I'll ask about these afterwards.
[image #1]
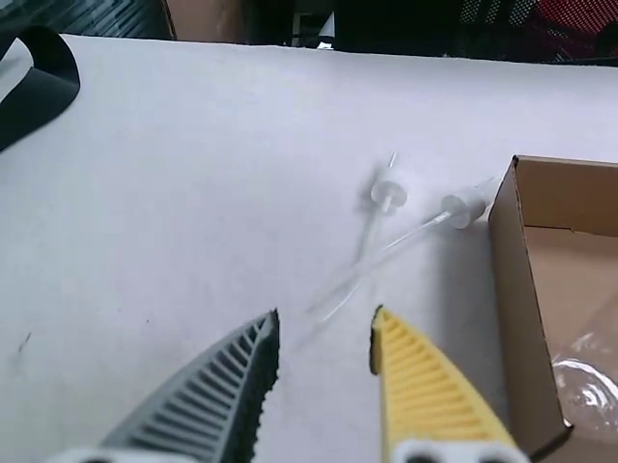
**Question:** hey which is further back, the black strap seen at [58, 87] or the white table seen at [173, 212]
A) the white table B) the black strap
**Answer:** B)

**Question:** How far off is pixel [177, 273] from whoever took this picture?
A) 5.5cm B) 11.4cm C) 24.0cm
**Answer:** C)

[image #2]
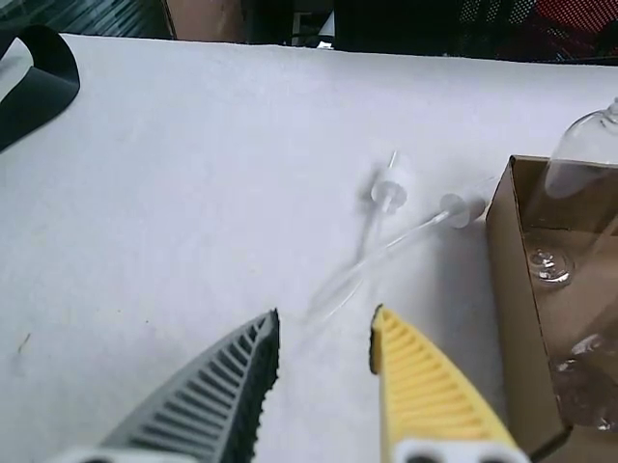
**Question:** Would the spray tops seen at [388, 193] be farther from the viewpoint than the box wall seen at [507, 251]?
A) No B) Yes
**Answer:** B)

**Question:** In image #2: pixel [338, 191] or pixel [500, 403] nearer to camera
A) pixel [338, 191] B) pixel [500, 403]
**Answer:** B)

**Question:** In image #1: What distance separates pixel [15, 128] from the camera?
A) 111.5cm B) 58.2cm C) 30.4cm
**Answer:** C)

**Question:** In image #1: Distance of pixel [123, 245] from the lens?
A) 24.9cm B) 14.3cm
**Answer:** A)

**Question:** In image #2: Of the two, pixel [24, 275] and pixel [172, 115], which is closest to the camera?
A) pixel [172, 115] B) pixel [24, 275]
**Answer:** B)

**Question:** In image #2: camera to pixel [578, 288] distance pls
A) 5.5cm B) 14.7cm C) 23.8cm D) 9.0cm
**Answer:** C)

